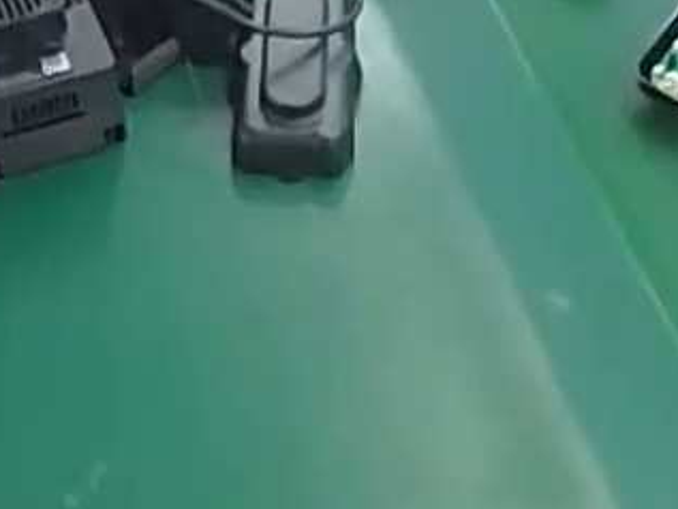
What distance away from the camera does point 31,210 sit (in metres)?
0.51

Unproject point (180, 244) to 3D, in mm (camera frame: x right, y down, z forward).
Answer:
(-64, -4, 503)

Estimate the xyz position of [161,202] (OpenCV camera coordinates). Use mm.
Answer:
(-74, -22, 515)

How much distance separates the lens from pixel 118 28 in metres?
0.54

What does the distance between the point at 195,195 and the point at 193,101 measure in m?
0.05

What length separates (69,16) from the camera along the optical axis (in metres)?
0.51

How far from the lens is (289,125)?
0.51m

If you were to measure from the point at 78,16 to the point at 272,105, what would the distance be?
90mm

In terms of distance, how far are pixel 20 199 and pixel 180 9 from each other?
106mm

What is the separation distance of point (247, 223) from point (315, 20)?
0.10 m

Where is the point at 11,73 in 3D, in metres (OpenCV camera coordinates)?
(-0.130, -0.072, 0.492)

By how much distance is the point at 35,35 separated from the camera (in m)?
0.50

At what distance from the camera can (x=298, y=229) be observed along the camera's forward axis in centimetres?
50.5

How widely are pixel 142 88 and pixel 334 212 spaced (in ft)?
0.37

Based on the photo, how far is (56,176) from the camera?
0.52m

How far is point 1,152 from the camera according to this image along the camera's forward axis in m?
0.50

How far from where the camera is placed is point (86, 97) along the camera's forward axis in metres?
0.50
